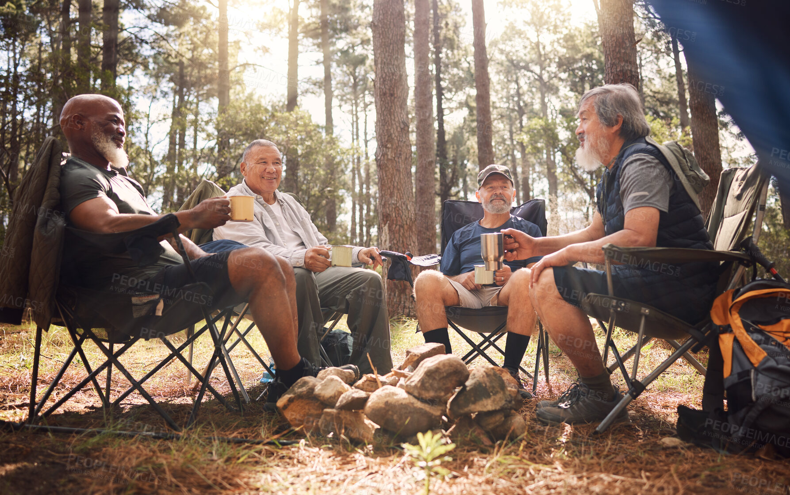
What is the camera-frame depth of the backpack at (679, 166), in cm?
198.4
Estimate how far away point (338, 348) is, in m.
2.783
